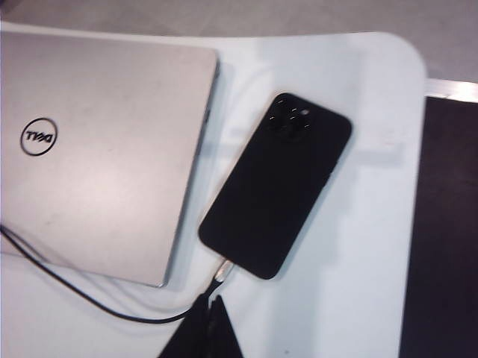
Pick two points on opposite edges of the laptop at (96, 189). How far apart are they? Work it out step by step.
Real size ≈ 23.3 cm
Edge pixels: (89, 271), (110, 40)
Size in the image = √((110 − 89)² + (271 − 40)²) = 232 px
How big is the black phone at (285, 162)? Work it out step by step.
Real size ≈ 16.1 cm
Edge pixels: (232, 260), (317, 105)
Size in the image = √((317 − 232)² + (260 − 105)²) = 177 px
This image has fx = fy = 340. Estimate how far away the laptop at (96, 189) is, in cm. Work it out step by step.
Depth = focal length × real size ÷ size in the image = 340 × 23.3 ÷ 232 = 34.1 cm
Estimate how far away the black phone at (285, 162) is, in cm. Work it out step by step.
Depth = focal length × real size ÷ size in the image = 340 × 16.1 ÷ 177 = 30.9 cm
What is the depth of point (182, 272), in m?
0.30
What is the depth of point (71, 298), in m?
0.31
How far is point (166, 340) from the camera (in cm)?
29.2
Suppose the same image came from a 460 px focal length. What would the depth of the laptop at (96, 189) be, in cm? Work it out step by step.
Depth = focal length × real size ÷ size in the image = 460 × 23.3 ÷ 232 = 46.2 cm
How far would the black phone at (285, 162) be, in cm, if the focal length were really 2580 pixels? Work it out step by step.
Depth = focal length × real size ÷ size in the image = 2580 × 16.1 ÷ 177 = 234.7 cm
